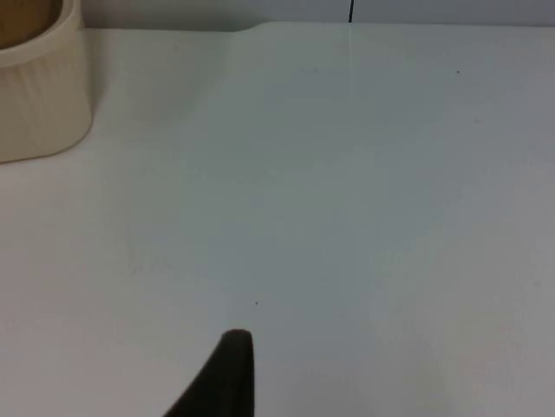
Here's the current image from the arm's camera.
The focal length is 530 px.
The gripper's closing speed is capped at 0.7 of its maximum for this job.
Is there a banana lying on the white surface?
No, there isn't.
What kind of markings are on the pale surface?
It is mostly plain, with a few tiny dark specks scattered on it.
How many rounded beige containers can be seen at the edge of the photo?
There is one, partly visible in the upper left corner.
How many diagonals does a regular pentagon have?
A regular pentagon has five diagonals.
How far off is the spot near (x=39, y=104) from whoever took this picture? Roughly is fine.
50 cm
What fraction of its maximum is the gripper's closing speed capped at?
It is capped at 0.7 of its maximum.
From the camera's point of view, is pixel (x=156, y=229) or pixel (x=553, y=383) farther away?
pixel (x=156, y=229)
